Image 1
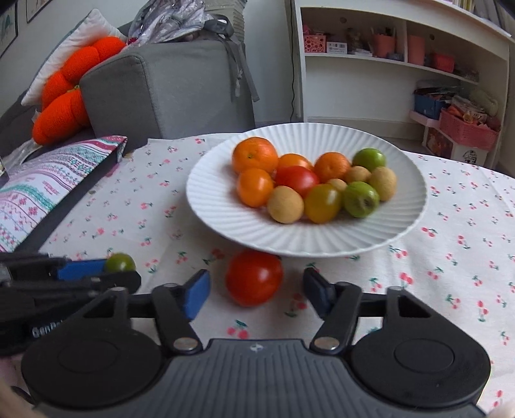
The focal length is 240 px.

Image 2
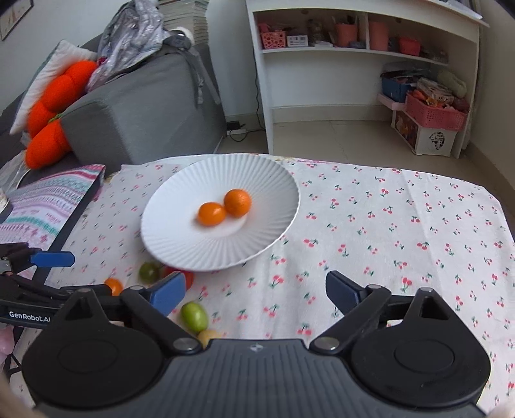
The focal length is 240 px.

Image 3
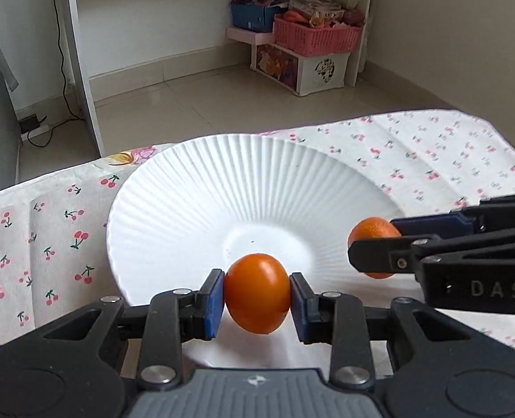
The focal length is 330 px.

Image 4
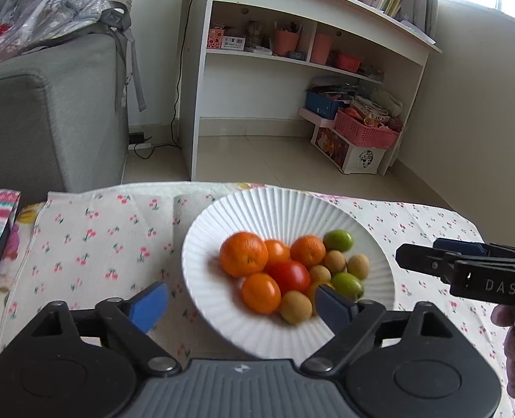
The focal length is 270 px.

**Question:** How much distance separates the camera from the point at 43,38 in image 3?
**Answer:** 76.9 cm

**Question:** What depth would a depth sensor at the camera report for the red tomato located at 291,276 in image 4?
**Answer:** 22.8 cm

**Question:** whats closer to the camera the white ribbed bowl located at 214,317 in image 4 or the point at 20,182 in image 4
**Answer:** the white ribbed bowl located at 214,317 in image 4

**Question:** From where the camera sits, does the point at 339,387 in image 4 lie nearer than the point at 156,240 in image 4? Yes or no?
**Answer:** yes

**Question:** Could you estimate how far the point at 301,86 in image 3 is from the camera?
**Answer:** 109.8 cm

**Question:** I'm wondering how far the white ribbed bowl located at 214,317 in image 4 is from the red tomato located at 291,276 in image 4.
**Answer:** 7.9 cm

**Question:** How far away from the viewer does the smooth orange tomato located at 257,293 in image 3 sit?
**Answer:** 13.2 cm

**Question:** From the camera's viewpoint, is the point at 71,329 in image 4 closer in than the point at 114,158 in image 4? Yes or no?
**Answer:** yes

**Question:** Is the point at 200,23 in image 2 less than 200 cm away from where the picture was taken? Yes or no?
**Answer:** yes

